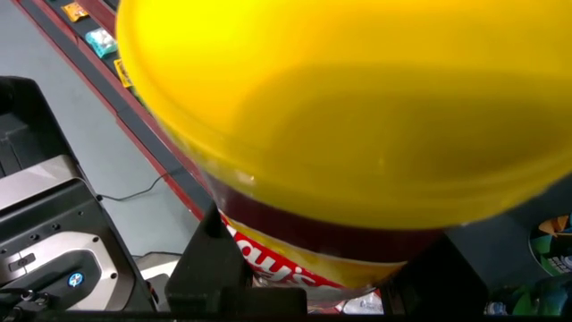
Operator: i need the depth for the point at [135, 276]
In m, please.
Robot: about 0.39 m
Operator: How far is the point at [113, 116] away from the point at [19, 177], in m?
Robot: about 1.11 m
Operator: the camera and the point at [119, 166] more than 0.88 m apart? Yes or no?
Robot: yes
